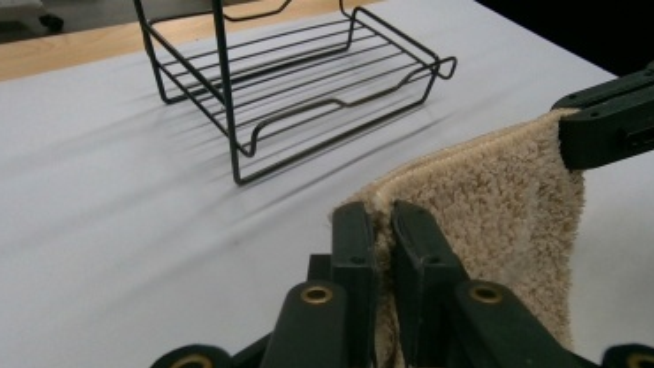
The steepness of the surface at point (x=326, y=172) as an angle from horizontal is 0 degrees.
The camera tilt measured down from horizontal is 45 degrees.
